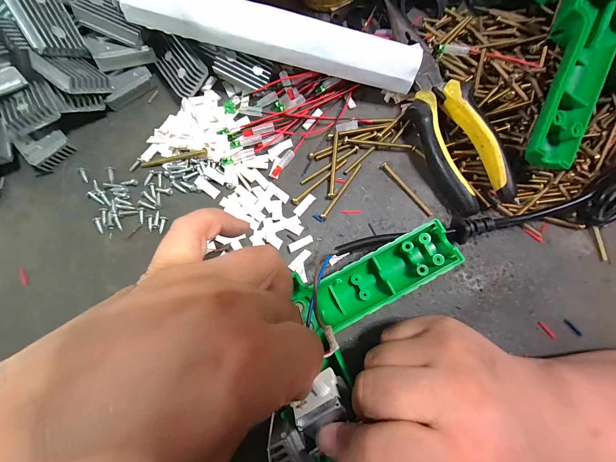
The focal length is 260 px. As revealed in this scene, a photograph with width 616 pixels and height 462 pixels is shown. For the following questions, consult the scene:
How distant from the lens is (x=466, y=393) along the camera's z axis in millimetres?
113

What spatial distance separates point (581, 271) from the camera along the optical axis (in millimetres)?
201

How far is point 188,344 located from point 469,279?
0.631 ft

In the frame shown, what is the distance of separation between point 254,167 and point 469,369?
0.193 meters

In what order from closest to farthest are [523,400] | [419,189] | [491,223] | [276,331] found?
[276,331] < [523,400] < [491,223] < [419,189]

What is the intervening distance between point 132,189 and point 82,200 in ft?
0.135

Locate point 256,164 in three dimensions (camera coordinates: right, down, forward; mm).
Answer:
(-43, -55, 220)

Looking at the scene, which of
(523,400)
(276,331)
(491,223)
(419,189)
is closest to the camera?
(276,331)

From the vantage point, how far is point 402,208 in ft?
0.699

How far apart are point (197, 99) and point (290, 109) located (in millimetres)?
82

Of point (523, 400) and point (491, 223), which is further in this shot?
point (491, 223)

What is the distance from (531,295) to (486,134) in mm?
122

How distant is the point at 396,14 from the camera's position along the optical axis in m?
0.222

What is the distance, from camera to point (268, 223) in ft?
0.682

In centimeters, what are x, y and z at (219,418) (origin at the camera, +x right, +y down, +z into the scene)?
(-2.4, 5.0, 7.1)

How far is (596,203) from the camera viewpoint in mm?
189

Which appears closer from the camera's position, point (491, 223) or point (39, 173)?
point (491, 223)

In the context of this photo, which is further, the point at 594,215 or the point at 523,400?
the point at 594,215

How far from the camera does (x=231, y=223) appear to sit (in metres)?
0.138

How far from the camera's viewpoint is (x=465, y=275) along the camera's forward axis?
7.66 inches

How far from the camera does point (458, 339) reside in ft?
0.447

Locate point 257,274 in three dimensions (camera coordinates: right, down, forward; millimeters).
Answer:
(-23, 20, 120)

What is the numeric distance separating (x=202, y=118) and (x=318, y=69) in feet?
0.339
